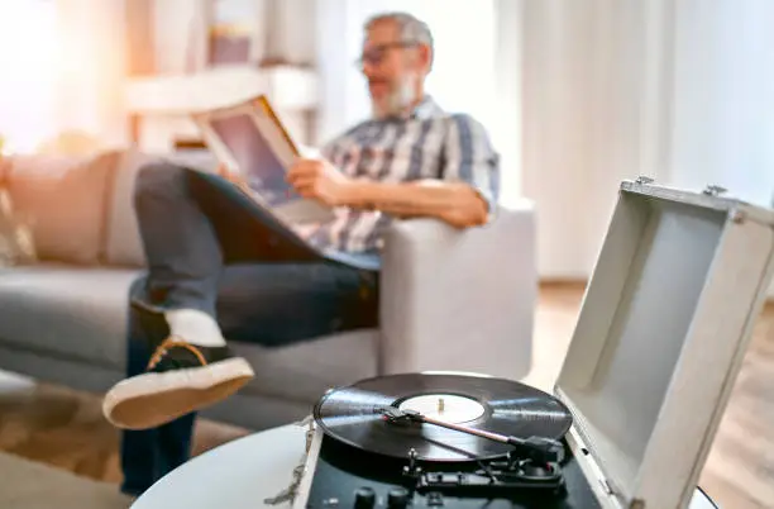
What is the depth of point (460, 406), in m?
0.797
